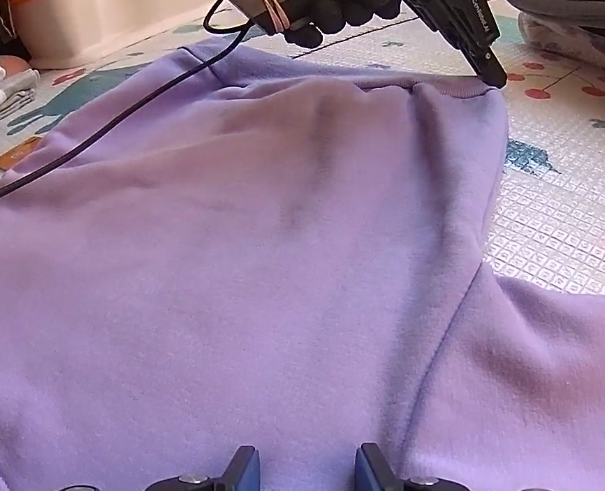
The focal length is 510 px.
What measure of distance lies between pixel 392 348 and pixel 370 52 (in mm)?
452

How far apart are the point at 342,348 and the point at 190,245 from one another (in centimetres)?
10.6

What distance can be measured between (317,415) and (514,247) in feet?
0.54

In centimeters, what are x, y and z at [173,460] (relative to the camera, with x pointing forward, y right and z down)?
(14.7, -4.0, 6.5)

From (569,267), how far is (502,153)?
111mm

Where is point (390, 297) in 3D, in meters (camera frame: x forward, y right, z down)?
(0.218, 0.038, 0.022)

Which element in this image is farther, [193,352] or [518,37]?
[518,37]

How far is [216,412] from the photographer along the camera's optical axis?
162 millimetres

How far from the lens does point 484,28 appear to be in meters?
0.30

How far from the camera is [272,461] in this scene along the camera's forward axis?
0.14 meters

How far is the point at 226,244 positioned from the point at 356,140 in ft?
0.39

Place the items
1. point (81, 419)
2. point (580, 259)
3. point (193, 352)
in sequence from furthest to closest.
point (580, 259), point (193, 352), point (81, 419)

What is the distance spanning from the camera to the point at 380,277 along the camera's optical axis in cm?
23.0

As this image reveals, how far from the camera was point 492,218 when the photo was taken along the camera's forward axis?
0.29 m

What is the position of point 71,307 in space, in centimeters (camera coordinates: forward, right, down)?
(23.2, -11.1, 2.7)

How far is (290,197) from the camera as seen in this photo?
11.30 inches

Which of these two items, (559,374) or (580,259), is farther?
(580,259)

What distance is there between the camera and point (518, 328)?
0.19 metres

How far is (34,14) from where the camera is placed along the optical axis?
2.364 ft

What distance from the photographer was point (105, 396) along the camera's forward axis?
0.17m

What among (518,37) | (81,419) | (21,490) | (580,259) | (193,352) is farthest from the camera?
(518,37)

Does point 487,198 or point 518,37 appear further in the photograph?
point 518,37

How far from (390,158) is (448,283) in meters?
0.12
